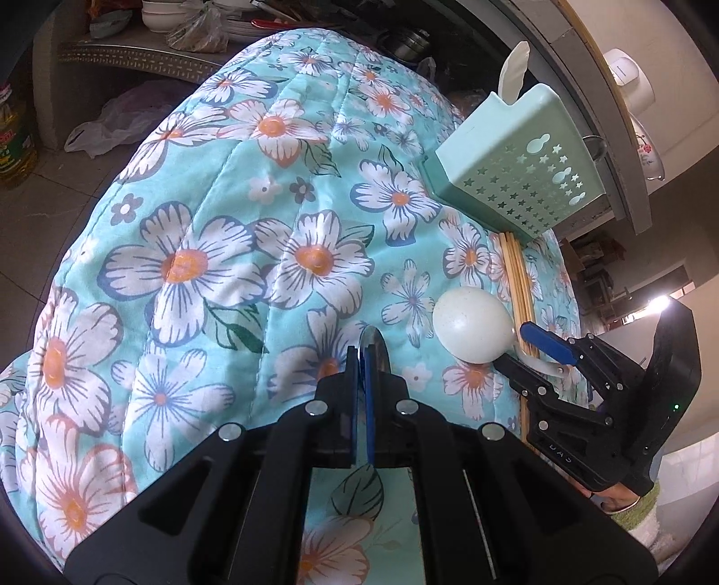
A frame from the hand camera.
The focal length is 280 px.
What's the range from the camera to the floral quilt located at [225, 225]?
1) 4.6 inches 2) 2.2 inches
1
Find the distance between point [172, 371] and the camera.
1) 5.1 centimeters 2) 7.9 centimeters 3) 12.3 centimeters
2
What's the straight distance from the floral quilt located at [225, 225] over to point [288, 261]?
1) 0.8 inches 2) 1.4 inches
2
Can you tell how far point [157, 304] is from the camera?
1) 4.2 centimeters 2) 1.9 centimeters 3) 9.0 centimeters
3
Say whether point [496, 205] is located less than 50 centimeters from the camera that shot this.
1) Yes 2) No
1
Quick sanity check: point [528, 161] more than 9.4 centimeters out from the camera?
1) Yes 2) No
1
